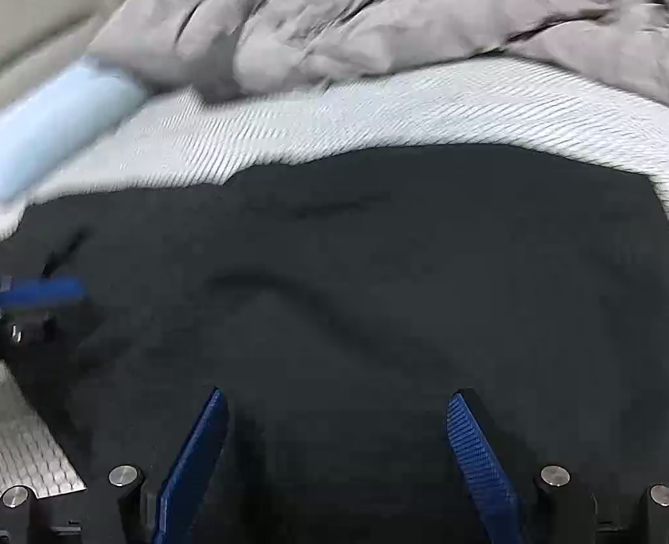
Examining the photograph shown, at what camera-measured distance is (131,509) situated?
0.063 metres

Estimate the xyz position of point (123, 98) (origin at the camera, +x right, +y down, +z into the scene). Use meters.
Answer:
(-0.383, -0.323, 0.614)

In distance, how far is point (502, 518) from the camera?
66mm

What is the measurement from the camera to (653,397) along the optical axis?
0.108 meters

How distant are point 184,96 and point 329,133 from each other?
389 mm

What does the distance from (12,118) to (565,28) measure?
0.910m

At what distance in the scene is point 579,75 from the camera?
1.227 feet

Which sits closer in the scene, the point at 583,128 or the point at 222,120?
the point at 583,128

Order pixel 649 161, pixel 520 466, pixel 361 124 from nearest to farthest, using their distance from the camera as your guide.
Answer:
pixel 520 466 < pixel 649 161 < pixel 361 124

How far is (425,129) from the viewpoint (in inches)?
13.21

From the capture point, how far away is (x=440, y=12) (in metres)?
0.430

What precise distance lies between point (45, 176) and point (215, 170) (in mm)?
415

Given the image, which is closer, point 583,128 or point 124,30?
point 583,128

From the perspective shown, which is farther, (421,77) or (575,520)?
(421,77)

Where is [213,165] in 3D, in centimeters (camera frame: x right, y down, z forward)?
(-11.7, -10.5, 37.2)

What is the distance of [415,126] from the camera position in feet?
1.130

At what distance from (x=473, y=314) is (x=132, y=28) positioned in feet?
2.521

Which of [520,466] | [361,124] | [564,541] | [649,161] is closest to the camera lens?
[564,541]

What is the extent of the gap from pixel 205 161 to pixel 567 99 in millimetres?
378

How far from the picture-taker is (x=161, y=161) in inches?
16.69

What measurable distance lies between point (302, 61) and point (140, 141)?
0.839 feet

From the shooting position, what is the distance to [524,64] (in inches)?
16.41

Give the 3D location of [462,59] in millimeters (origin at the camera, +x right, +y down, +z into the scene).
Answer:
(170, -284, 463)
